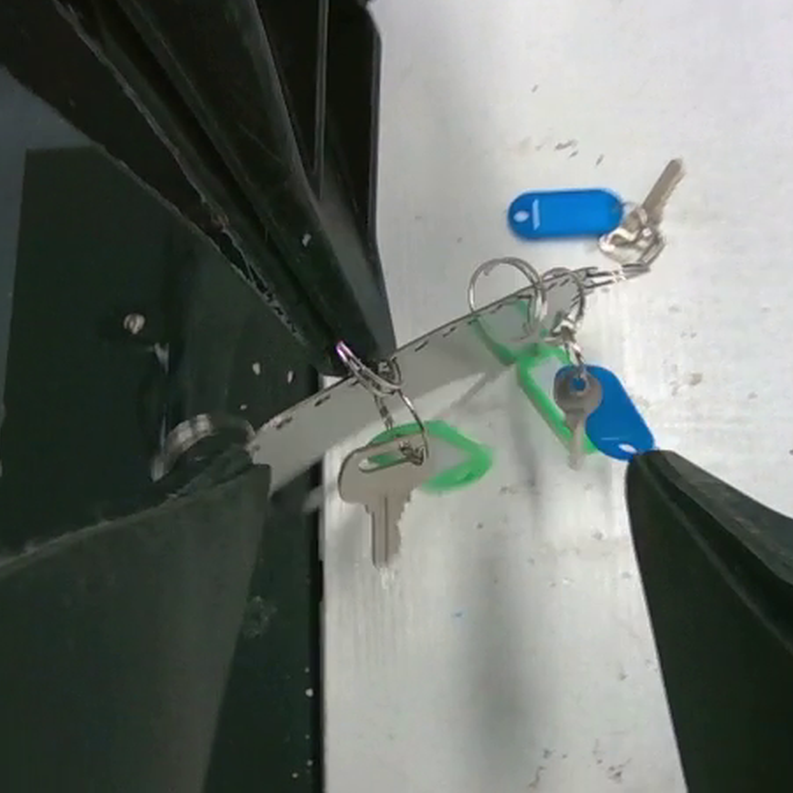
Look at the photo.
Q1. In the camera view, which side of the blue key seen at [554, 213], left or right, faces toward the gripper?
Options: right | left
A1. left

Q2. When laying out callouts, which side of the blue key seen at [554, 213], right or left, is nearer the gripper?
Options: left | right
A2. left

